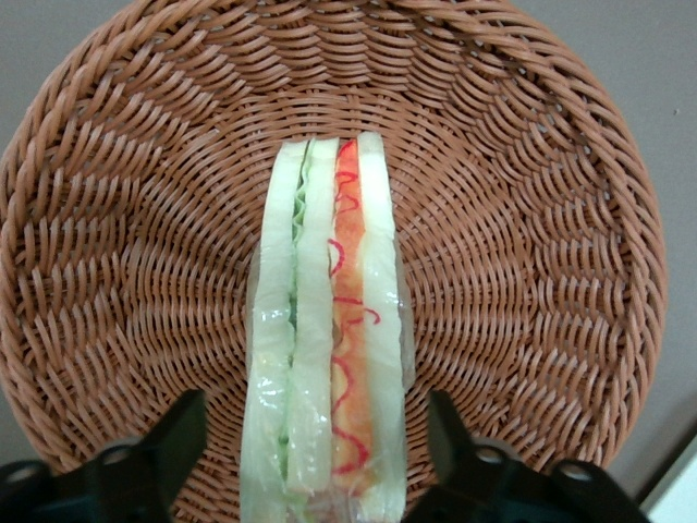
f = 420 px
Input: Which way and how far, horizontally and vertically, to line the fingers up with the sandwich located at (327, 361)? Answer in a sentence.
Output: Shift 0.5 centimetres to the right and 2.9 centimetres up.
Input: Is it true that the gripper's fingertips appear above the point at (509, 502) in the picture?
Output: Yep.
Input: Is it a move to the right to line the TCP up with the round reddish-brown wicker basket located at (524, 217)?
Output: yep
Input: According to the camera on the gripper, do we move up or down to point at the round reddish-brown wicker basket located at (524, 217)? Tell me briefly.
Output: Up from the camera's view.
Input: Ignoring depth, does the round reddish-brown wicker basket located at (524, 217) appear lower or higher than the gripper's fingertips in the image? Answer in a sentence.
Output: In the image, the round reddish-brown wicker basket located at (524, 217) appears higher than the gripper's fingertips.
